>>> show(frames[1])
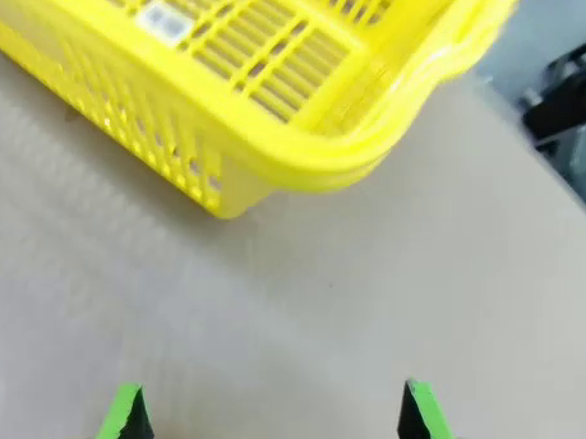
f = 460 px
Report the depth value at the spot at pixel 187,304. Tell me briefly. About 28.1 cm from the camera.
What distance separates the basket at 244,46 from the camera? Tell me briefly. Approximately 33.6 cm.
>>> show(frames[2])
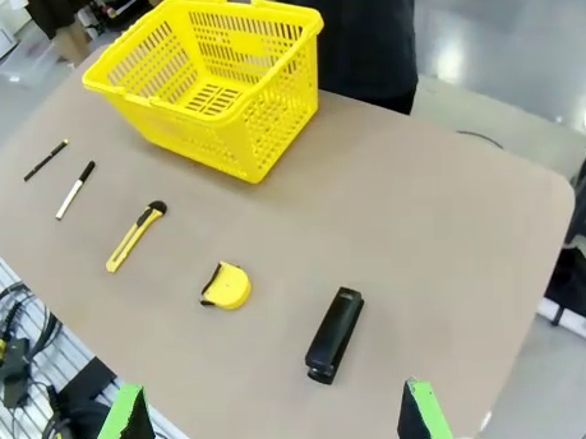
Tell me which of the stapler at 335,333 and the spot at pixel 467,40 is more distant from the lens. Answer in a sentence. The spot at pixel 467,40 is the more distant one.
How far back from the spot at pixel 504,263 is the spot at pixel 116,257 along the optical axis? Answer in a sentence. That's about 13.9 cm.
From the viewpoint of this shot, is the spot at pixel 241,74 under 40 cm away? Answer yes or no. No
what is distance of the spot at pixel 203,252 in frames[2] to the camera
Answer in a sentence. It's about 69.0 cm away.
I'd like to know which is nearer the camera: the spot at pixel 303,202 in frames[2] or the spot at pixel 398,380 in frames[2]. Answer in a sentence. The spot at pixel 398,380 in frames[2] is nearer the lens.
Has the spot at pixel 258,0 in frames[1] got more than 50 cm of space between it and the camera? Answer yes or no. No
